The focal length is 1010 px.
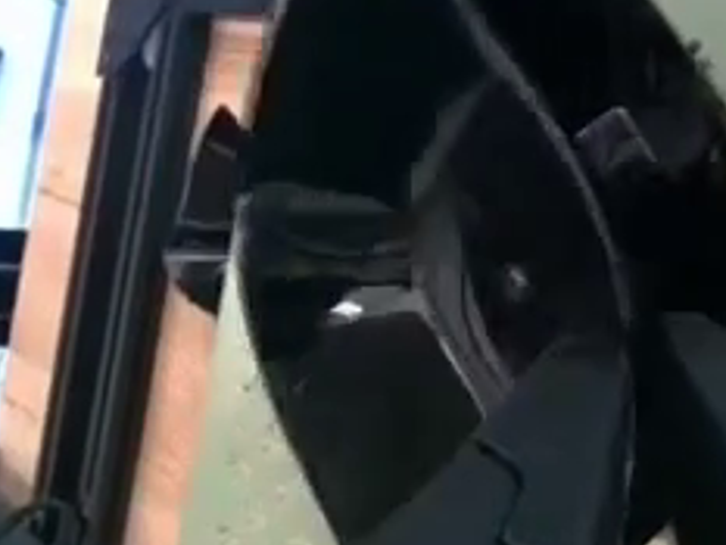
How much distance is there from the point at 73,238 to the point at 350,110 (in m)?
0.548

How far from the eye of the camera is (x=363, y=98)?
0.460 feet

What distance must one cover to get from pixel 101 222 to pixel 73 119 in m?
0.090

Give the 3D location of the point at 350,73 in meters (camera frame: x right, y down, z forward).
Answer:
(-0.001, -0.028, 0.141)

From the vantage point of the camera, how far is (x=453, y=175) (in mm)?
132

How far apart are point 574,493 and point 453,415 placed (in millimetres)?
70

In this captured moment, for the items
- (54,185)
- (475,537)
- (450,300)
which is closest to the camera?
(475,537)

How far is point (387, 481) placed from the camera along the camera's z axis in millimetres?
144

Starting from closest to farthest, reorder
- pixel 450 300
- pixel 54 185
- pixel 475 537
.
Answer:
pixel 475 537 → pixel 450 300 → pixel 54 185

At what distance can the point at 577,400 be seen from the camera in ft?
0.268

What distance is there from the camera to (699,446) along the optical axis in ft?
0.272

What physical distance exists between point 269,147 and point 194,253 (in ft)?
1.182

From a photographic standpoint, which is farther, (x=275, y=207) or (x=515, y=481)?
(x=275, y=207)

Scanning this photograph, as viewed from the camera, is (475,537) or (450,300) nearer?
(475,537)

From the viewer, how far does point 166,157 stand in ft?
1.878

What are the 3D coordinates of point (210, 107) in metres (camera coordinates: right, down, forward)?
(-0.078, -0.088, 0.553)

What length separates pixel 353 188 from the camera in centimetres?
14.5

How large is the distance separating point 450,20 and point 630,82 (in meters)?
0.025

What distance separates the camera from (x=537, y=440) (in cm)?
7.4

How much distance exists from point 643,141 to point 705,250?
0.016 m

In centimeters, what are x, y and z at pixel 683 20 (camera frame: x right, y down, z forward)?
(4.9, -3.9, 14.8)

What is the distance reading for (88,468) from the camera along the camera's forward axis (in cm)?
61.2

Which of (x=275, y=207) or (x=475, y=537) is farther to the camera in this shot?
(x=275, y=207)
